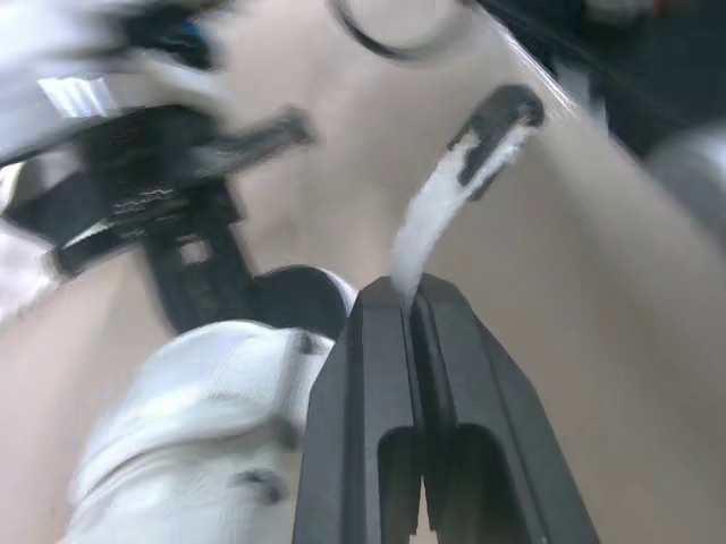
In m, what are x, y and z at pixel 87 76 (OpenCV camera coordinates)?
(-0.072, -0.051, 0.115)

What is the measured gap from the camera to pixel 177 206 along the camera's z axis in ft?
0.517

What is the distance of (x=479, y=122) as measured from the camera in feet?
0.237

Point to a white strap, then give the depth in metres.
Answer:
(437, 210), 0.074 metres

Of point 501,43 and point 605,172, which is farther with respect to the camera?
point 501,43

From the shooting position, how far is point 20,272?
0.281 metres

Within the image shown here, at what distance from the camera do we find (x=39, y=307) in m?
0.304

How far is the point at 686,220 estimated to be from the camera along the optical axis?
0.474 feet

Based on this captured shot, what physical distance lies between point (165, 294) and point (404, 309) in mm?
115

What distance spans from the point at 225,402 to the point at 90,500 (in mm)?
39

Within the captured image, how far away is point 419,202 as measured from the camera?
77mm

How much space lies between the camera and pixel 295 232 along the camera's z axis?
0.230m

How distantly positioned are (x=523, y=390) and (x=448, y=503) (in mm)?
20

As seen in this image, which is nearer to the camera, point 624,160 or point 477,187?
point 477,187

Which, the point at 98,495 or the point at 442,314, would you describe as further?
the point at 98,495

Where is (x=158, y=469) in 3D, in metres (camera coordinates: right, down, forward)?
(-0.044, 0.043, 0.095)

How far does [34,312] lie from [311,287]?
0.814 feet

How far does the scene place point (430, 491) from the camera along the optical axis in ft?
0.216
